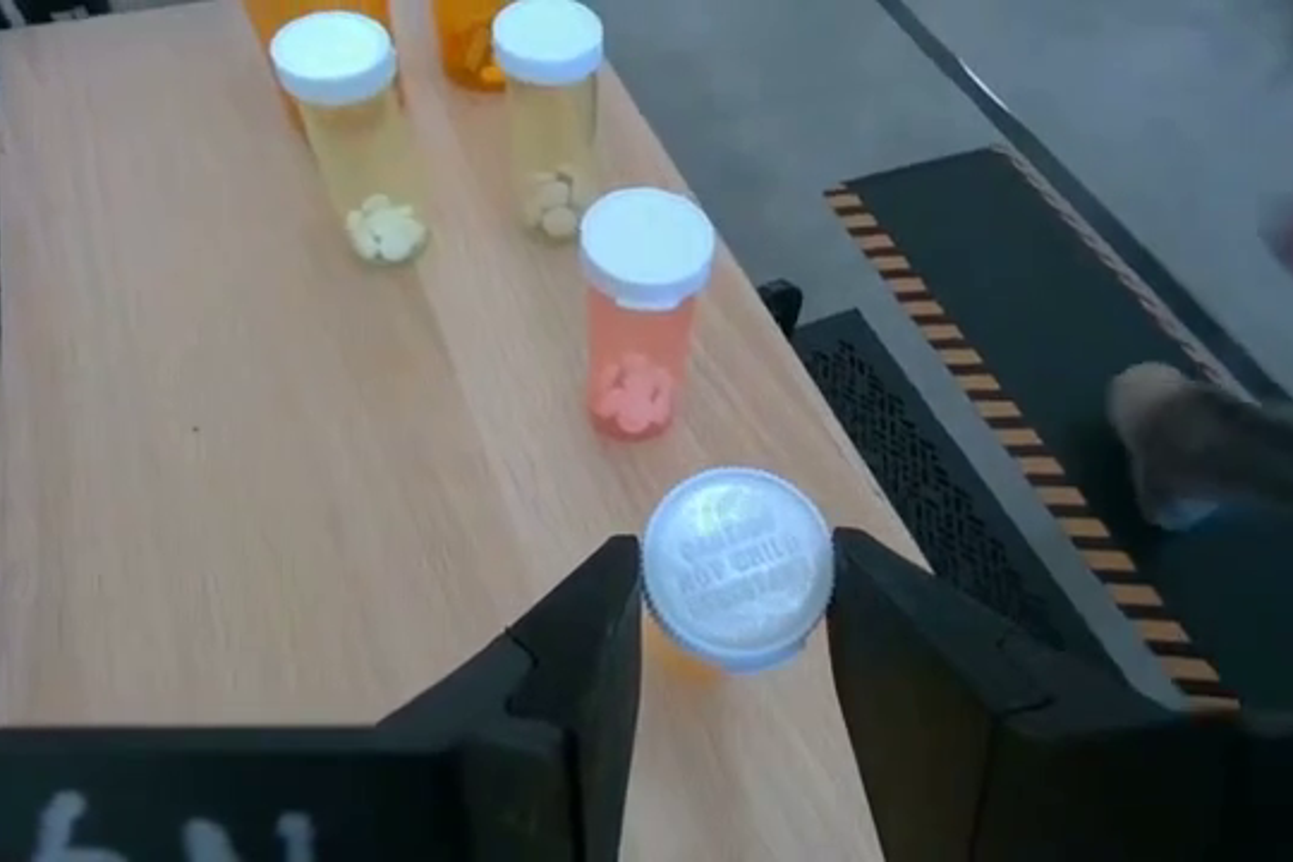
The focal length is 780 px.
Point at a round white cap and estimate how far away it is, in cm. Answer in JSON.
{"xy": [736, 535], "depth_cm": 10.4}
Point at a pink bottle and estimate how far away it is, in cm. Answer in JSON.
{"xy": [647, 231], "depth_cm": 15.4}
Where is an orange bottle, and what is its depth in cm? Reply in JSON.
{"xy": [465, 51], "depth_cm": 25.8}
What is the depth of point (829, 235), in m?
1.61
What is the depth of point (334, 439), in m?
0.19
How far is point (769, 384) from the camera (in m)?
0.21
